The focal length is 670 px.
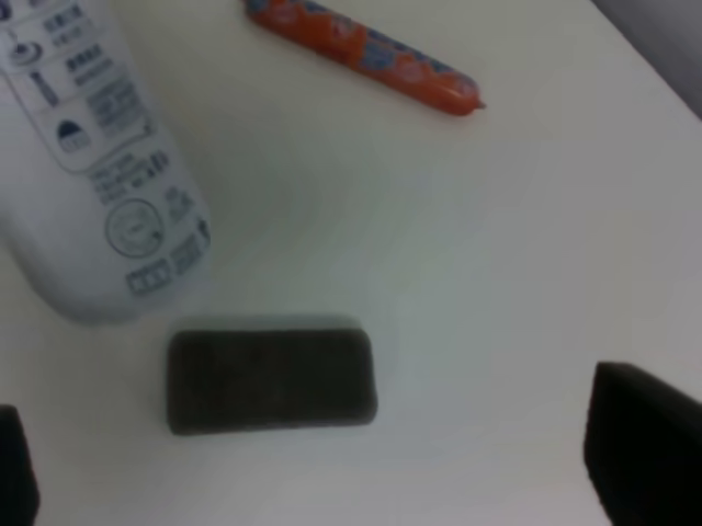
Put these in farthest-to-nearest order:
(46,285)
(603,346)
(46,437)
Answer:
(603,346) > (46,437) > (46,285)

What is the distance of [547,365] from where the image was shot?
1.405ft

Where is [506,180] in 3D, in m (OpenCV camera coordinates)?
(0.103, -0.067, 0.466)

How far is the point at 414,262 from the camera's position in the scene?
0.433 metres

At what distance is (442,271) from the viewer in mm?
435

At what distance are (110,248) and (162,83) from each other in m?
0.321

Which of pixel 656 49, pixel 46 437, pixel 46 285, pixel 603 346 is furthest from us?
pixel 656 49

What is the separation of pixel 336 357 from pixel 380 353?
0.037 m

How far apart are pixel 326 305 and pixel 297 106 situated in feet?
0.451

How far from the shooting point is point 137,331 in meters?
0.385

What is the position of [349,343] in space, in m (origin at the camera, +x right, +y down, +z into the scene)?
(-0.005, 0.038, 0.388)

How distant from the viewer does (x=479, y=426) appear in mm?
407

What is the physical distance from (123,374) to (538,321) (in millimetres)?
255

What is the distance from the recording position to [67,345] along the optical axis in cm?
37.5

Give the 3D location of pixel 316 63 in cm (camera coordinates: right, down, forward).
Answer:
(-2.8, -14.7, 46.1)

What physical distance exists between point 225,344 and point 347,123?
0.572 feet

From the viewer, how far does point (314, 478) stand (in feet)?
1.245

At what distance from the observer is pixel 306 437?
38.6cm

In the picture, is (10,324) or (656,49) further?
(656,49)

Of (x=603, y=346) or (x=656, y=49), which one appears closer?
(x=603, y=346)

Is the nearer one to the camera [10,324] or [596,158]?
[10,324]

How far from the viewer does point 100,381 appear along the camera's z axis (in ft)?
1.224
